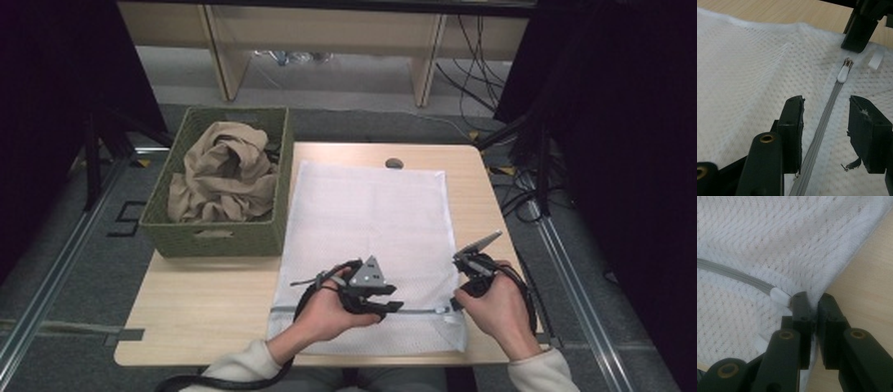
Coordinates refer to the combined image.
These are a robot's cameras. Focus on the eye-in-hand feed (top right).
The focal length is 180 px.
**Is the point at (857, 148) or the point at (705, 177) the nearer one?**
the point at (705, 177)

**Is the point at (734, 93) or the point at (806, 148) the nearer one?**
the point at (806, 148)

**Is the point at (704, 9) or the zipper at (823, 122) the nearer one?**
the zipper at (823, 122)

